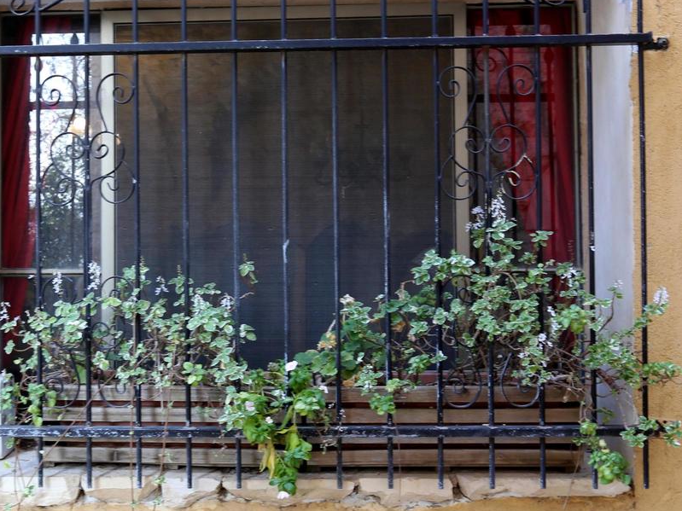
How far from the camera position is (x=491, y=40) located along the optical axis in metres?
2.08

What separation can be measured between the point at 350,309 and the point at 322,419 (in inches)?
11.9

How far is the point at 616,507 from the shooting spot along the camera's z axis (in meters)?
2.24

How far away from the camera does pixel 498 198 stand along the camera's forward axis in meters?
2.22

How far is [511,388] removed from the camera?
2.30 m

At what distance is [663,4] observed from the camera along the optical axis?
7.37 ft

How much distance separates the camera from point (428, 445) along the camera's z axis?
89.9 inches

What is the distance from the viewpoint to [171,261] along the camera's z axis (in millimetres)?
2673

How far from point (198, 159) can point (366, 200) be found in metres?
0.59

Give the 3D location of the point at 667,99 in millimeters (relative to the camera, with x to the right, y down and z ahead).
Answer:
(874, -425, 2242)

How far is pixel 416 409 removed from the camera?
225cm

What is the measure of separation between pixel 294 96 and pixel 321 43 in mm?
630

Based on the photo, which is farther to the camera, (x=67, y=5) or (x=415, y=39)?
(x=67, y=5)

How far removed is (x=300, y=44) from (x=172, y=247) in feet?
3.02

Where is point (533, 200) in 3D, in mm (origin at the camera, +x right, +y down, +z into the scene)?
(638, -186, 2751)

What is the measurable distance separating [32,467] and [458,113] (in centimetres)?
176

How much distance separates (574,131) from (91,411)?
181 centimetres

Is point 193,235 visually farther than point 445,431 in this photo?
Yes

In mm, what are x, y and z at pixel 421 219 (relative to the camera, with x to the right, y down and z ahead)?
(266, -123, 2737)

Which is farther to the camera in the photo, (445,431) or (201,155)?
(201,155)

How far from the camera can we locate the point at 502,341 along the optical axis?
2166 millimetres
